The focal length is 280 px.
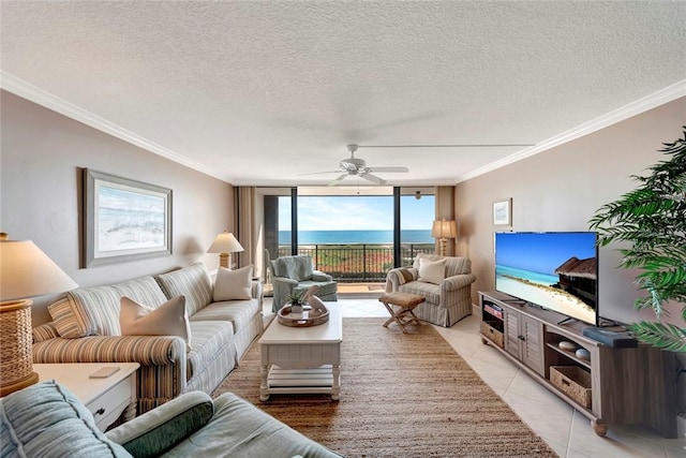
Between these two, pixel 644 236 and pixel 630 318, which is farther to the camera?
pixel 630 318

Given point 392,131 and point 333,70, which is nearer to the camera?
point 333,70

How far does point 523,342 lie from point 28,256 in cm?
364

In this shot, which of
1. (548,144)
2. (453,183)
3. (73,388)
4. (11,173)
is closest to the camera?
(73,388)

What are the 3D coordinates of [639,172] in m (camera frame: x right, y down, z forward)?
(2.29, -0.44, 2.18)

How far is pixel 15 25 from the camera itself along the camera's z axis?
4.25 ft

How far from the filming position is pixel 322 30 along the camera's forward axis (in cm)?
134

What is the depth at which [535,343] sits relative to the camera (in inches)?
99.0

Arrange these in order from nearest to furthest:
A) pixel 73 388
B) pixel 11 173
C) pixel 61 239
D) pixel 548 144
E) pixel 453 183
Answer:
pixel 73 388
pixel 11 173
pixel 61 239
pixel 548 144
pixel 453 183

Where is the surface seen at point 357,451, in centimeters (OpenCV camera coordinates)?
(9, 142, 181)

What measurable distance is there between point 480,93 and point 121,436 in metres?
2.71

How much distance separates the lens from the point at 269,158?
3.70 metres

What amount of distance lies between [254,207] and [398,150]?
3287 millimetres

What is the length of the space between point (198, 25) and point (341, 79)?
808 millimetres

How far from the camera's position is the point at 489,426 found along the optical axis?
2.02m

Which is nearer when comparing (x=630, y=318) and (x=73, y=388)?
(x=73, y=388)

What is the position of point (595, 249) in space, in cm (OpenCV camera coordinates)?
(189, 15, 211)

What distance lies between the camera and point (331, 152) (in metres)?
3.41

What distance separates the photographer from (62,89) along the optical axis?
1.91 m

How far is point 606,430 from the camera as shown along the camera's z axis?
1.93 metres

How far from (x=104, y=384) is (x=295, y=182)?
4.33 m

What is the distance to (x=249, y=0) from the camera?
1168mm

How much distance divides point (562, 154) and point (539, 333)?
184 centimetres
